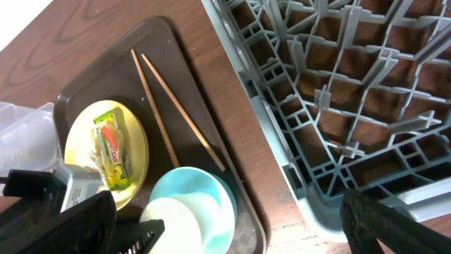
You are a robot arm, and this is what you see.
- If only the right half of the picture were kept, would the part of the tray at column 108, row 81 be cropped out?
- Yes.
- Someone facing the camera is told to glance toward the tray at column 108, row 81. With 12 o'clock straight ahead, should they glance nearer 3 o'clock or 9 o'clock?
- 3 o'clock.
